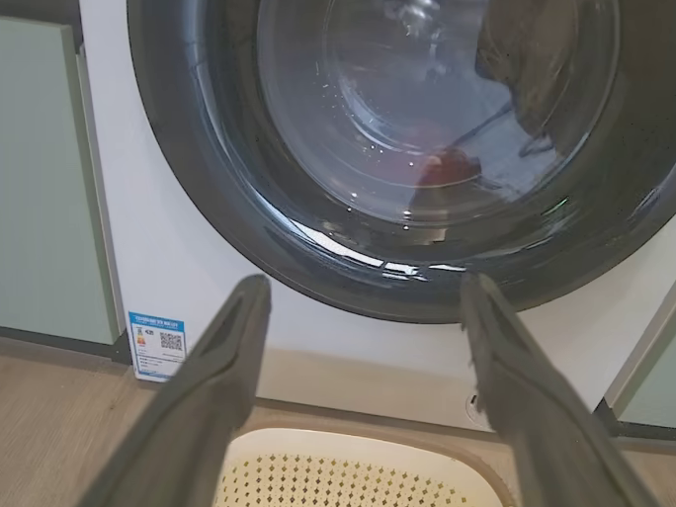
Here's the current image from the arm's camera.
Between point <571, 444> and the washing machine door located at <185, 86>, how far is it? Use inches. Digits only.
16.6
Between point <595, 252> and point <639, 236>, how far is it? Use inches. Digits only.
1.6
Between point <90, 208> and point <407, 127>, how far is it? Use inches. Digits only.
13.7
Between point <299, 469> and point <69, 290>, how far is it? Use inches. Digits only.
13.8
